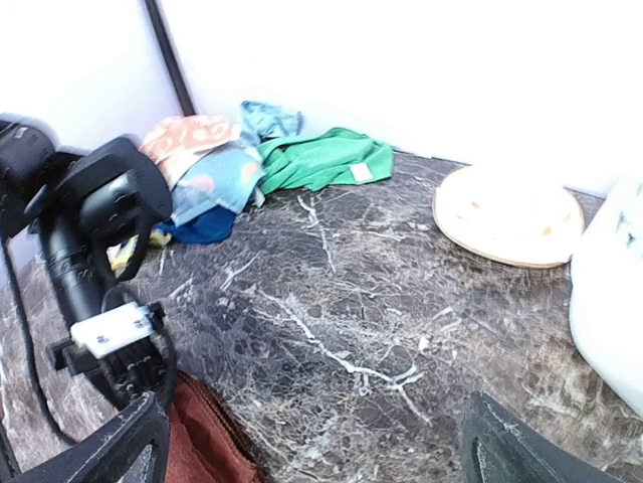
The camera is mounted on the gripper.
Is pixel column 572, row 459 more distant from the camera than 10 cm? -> no
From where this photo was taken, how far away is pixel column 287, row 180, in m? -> 0.515 m
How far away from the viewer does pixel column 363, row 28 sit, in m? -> 0.473 m
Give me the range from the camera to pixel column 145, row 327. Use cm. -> 18.5 cm
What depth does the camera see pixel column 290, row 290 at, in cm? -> 37.8 cm
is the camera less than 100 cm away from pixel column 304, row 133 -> yes
